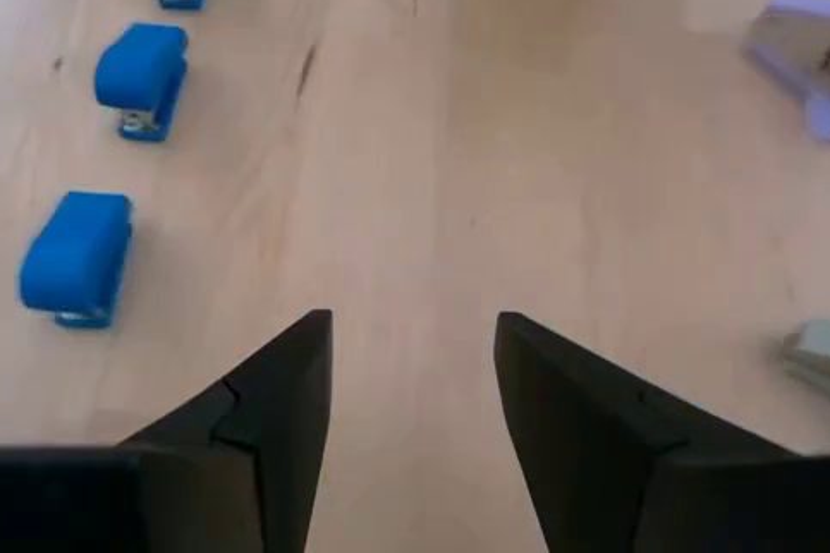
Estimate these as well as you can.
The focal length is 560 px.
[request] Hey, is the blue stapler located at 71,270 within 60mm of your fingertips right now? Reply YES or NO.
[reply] NO
